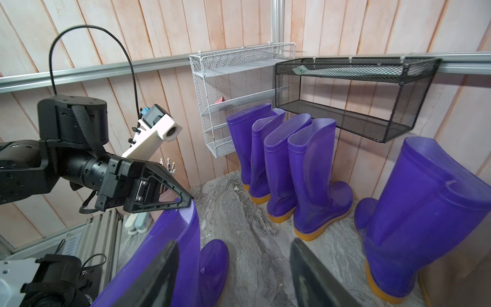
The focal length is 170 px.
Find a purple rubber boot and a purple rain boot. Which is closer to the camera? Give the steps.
Purple rubber boot: at (282, 204), depth ≈ 48.9 cm
Purple rain boot: at (433, 204), depth ≈ 22.1 cm
Compare the depths: 22.1 < 48.9
Closer: purple rain boot
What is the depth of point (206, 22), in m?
0.567
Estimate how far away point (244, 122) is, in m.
0.519
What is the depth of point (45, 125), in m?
0.218
